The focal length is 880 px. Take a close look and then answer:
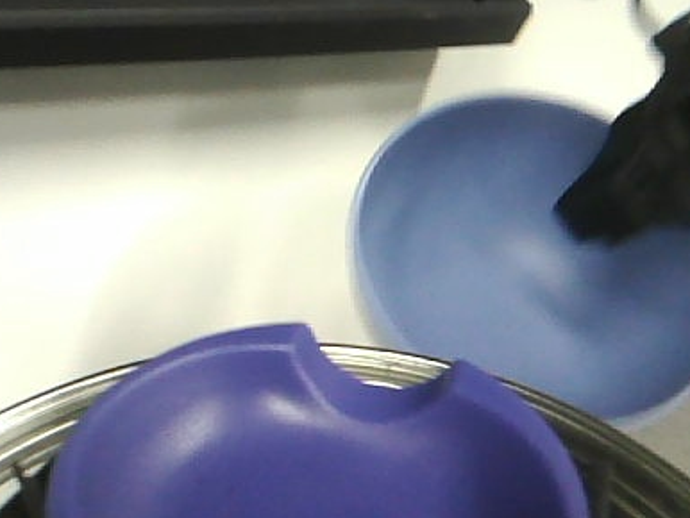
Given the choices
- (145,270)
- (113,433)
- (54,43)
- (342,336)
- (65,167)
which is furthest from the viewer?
(342,336)

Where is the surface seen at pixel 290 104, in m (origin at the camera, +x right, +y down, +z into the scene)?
(-0.032, -0.090, 0.512)

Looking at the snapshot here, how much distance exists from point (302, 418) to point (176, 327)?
1.318 ft

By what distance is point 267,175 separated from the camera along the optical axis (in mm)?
517

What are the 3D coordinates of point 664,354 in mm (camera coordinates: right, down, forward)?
(128, 38, 360)

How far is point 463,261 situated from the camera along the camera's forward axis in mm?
387

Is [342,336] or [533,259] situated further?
[342,336]

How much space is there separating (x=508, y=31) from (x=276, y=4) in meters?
0.146

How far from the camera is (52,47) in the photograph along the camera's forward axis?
0.364 metres

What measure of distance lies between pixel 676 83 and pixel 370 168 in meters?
0.114

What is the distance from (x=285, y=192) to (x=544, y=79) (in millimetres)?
210

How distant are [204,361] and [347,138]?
1.397 feet

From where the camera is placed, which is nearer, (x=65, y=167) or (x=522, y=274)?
(x=522, y=274)

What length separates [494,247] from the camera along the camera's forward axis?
39.0 centimetres

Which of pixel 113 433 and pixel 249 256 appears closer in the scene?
pixel 113 433

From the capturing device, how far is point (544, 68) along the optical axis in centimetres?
60.9

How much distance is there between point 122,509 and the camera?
0.107 m

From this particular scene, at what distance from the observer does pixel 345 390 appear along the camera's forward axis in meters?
0.127

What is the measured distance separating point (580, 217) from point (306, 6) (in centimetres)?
16.5

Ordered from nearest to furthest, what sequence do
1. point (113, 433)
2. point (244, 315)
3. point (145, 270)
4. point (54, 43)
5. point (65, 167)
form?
point (113, 433) < point (54, 43) < point (65, 167) < point (145, 270) < point (244, 315)

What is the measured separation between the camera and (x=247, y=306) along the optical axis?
536mm

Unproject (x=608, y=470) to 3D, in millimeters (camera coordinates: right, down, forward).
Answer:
(31, 25, 107)

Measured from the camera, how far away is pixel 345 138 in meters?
0.539
